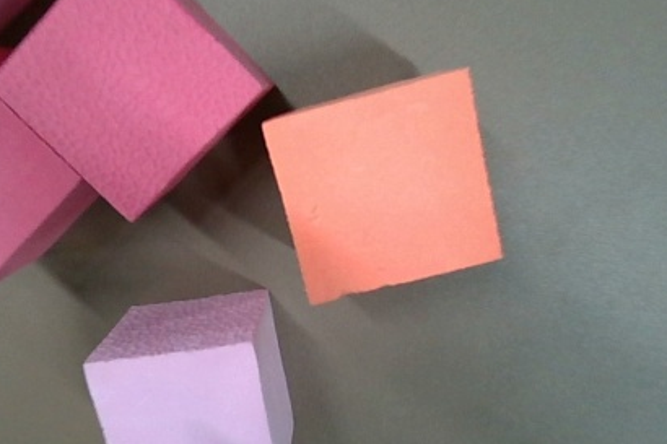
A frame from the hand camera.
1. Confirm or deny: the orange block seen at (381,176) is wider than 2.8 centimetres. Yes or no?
yes
